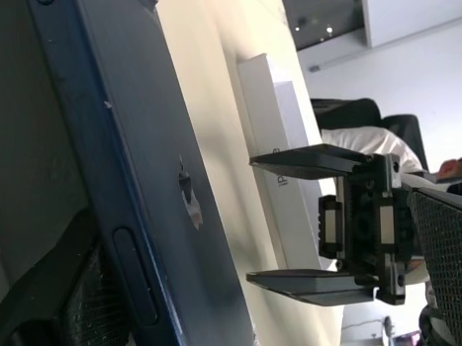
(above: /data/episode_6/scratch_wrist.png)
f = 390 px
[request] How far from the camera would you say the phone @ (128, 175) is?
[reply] approx. 0.069 meters
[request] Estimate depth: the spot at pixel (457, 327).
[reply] approx. 0.079 meters
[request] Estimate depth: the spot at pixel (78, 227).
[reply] approx. 0.076 meters
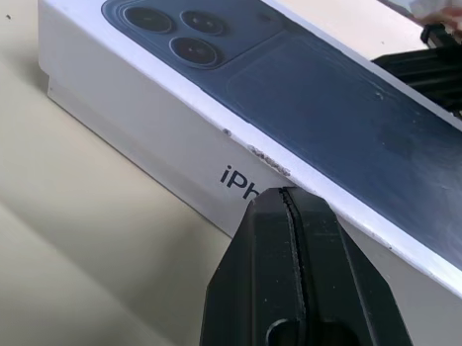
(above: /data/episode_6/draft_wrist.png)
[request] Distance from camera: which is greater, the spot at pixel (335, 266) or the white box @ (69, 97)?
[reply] the white box @ (69, 97)
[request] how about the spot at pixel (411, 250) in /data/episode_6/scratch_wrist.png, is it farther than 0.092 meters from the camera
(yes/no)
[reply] yes
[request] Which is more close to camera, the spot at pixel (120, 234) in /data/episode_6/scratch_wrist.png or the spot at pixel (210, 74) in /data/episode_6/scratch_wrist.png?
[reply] the spot at pixel (120, 234) in /data/episode_6/scratch_wrist.png
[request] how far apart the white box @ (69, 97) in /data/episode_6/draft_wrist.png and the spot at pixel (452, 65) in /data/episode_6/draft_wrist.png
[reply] approx. 0.166 meters
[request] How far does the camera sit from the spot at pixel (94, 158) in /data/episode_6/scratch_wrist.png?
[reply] approx. 0.068 meters
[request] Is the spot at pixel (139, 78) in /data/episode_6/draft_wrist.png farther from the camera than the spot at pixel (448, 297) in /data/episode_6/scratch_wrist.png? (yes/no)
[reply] yes
